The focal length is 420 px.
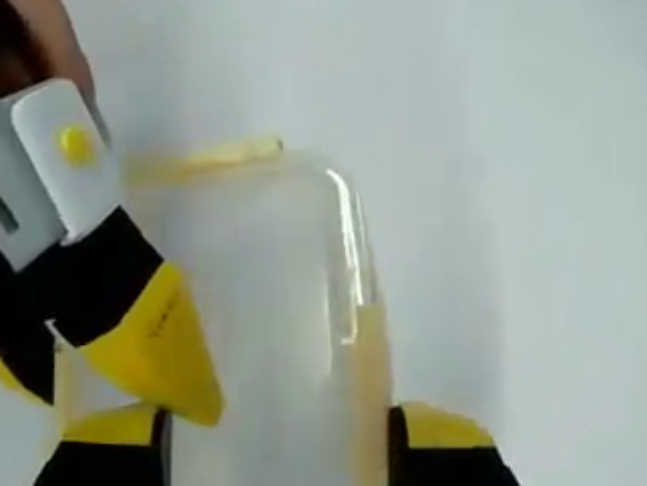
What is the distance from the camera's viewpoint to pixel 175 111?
0.822 ft

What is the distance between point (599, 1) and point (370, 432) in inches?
12.96

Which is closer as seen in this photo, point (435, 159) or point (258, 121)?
point (435, 159)

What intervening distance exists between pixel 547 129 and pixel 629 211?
0.216ft

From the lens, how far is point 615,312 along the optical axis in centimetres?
17.6

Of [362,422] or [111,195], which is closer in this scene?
[111,195]

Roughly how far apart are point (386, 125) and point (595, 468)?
21.2 centimetres

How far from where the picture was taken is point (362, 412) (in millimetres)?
183

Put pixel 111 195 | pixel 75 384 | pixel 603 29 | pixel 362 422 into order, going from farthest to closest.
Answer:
pixel 603 29 → pixel 75 384 → pixel 362 422 → pixel 111 195

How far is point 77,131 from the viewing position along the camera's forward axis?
0.225ft

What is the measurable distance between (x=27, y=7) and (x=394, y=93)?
0.642ft

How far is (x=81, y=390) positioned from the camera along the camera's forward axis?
0.203 metres

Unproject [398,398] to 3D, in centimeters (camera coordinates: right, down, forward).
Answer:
(3.5, 7.0, 18.2)

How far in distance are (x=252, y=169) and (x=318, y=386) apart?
119mm

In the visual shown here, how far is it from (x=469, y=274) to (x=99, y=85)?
0.282m

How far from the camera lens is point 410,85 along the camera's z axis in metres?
0.230

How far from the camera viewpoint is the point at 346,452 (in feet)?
0.583

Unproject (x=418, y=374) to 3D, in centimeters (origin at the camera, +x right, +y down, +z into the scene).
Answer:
(4.4, 5.9, 18.4)

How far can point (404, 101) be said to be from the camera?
22.8 centimetres

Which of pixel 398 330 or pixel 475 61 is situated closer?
pixel 398 330

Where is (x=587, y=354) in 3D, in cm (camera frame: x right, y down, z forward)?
(12.9, 5.4, 17.3)

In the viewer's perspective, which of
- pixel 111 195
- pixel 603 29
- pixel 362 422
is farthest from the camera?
pixel 603 29

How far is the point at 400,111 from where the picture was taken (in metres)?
0.226
